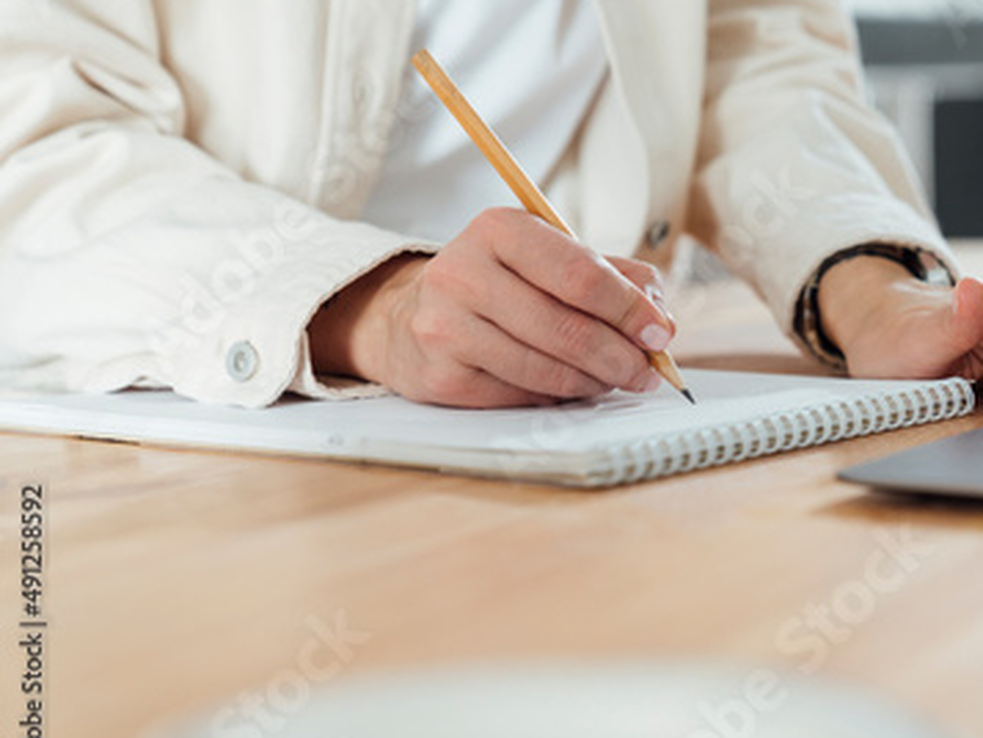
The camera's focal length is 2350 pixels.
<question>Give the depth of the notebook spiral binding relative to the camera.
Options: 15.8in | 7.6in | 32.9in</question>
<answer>32.9in</answer>
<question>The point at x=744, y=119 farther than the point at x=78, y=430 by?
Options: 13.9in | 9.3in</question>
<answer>13.9in</answer>
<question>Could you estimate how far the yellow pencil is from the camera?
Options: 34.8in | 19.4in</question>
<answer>34.8in</answer>
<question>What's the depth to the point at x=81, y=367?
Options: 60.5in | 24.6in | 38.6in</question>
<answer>38.6in</answer>
